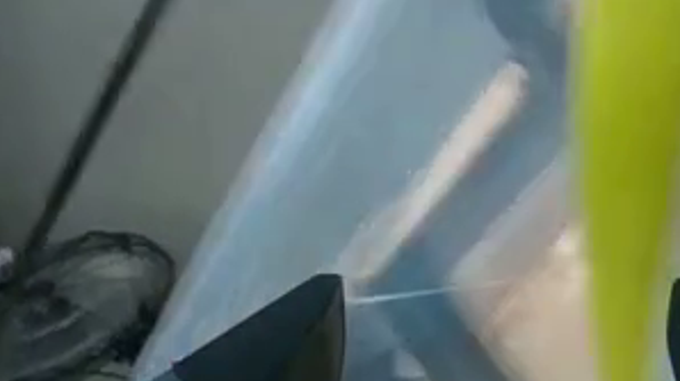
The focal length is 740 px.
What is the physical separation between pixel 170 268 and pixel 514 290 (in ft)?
5.608

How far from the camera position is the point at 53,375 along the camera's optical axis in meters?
1.822

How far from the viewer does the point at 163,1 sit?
1980 millimetres

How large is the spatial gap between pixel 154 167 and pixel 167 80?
0.769 feet

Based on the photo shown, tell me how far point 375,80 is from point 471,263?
95 mm

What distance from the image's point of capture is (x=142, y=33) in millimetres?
2051

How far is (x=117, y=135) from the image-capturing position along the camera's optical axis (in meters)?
2.155

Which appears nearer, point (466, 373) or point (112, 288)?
point (466, 373)

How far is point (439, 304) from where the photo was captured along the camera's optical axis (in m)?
0.316

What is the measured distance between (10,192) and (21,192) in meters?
0.073

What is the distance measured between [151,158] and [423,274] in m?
1.811

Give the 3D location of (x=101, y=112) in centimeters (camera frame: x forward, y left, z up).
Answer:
(220.6, 65.9, 21.8)

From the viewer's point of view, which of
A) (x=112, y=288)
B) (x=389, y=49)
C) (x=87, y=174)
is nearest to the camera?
(x=389, y=49)

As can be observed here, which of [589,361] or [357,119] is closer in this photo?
[589,361]

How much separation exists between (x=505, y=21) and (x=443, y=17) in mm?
31

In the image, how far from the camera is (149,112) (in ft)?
6.717

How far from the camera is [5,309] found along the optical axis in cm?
192.6

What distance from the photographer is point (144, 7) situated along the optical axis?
80.15 inches

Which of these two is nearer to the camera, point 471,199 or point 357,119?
point 471,199

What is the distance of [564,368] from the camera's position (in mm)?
277

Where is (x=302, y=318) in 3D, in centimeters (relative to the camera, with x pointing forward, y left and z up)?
(9.0, 0.4, -1.5)

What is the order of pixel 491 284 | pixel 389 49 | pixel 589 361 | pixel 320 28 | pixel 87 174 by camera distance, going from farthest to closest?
pixel 87 174, pixel 320 28, pixel 389 49, pixel 491 284, pixel 589 361

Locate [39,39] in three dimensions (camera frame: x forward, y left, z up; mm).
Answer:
(2413, 901, 460)
